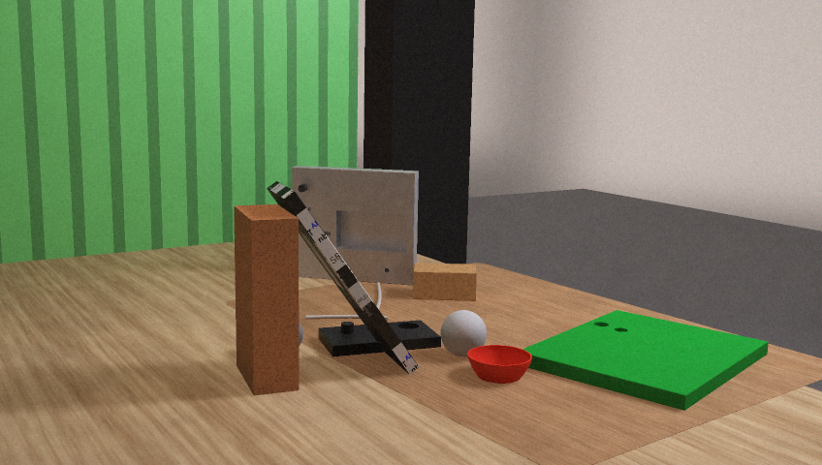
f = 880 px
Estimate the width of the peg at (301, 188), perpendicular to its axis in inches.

0.4

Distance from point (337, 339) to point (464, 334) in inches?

5.0

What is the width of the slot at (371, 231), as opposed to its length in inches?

2.0

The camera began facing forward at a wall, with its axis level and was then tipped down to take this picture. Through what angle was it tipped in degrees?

11

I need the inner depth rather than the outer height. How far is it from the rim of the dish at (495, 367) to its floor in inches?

0.7

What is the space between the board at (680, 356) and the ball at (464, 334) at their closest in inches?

1.3

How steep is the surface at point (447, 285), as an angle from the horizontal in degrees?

90

